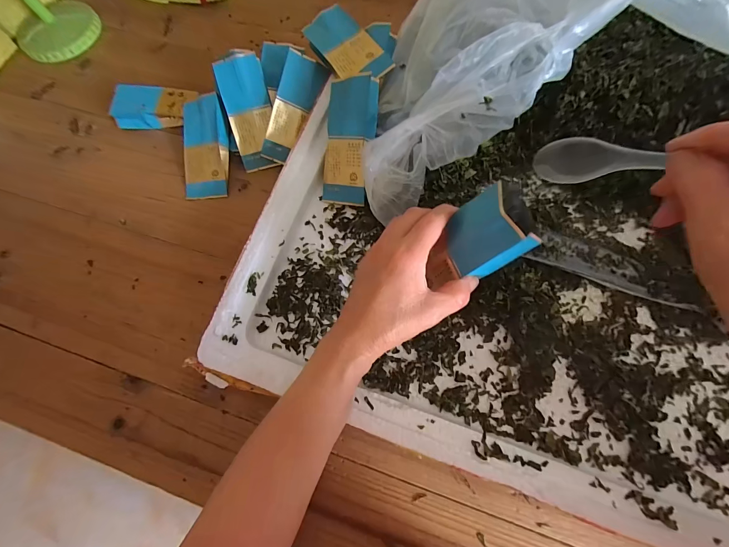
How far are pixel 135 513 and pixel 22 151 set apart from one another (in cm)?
89.0

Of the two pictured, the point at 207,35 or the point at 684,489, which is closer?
the point at 684,489

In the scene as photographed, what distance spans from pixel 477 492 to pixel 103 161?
0.599m

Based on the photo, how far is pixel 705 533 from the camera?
0.233m

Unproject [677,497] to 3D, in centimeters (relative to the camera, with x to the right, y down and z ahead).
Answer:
(25.5, 18.3, 25.2)

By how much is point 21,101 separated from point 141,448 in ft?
1.790

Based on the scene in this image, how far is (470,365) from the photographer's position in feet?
0.976

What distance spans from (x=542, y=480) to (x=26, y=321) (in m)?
0.543

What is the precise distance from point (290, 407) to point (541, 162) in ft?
0.917

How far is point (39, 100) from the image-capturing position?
462 mm

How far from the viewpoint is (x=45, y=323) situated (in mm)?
346

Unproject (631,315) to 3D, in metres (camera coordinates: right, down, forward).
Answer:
(0.261, 0.041, 0.301)

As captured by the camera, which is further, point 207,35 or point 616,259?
point 207,35

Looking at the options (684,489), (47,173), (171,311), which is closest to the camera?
(684,489)

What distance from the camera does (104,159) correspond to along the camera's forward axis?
0.424 meters

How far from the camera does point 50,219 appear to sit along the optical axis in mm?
395

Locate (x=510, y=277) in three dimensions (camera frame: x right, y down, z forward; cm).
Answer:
(14.5, 0.4, 30.7)

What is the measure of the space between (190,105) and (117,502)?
3.214 ft

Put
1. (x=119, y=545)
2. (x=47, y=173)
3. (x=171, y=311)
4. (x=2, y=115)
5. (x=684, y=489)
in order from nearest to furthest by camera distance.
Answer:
(x=684, y=489)
(x=171, y=311)
(x=47, y=173)
(x=2, y=115)
(x=119, y=545)

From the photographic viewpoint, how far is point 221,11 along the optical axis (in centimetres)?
50.5

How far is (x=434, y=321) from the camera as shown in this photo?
237 mm

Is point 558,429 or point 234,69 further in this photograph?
point 234,69

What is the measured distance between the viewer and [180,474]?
0.987 feet
